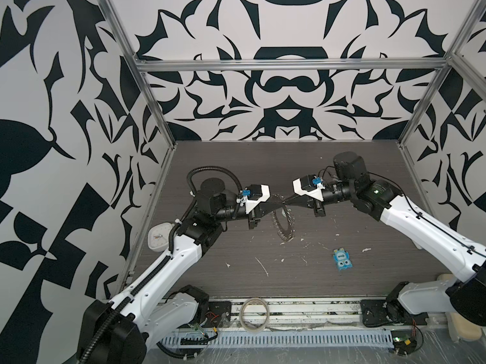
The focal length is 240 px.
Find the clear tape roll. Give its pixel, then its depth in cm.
(251, 330), 71.3 cm
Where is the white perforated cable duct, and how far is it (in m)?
(225, 338), 0.717 m
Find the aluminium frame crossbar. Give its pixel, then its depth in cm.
(140, 64), 92.8 cm
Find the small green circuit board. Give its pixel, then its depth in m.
(402, 340), 0.721 m
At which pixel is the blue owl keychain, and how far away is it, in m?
(342, 257), 0.850 m
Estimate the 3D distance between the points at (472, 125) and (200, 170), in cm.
90.9
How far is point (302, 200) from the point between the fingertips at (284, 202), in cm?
6.2
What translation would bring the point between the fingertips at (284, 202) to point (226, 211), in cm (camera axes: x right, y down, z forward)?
-14.8, 1.5, -4.4
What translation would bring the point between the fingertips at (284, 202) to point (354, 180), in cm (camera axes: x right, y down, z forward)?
16.1, -6.6, -9.0
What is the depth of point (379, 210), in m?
0.527
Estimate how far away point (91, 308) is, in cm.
40.1
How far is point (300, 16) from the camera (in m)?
0.832
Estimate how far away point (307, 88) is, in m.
1.048
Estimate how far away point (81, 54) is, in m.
0.701
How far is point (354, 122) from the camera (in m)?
1.201
